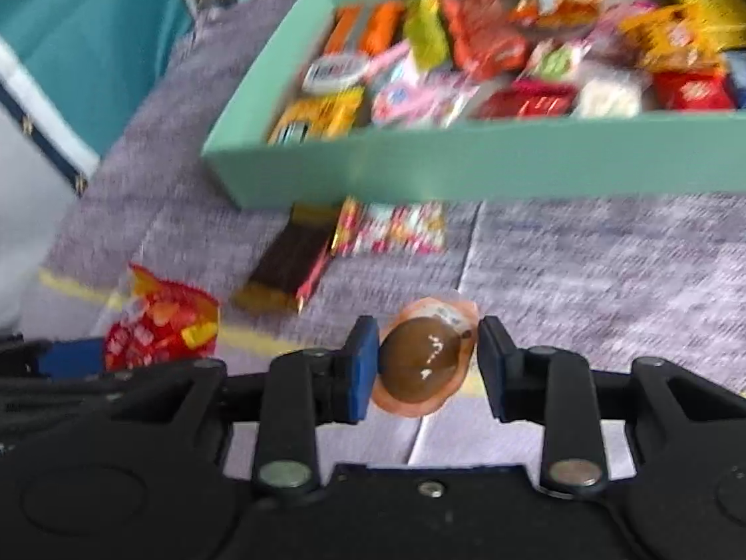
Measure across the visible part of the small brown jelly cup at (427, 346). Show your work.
True span ≈ 3.5 cm
Edges: (414, 418), (436, 298)
Span in pixels = √((436 − 414)² + (418 − 298)²) = 122 px
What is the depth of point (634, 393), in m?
0.081
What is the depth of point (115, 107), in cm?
47.5
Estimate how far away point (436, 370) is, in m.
0.129
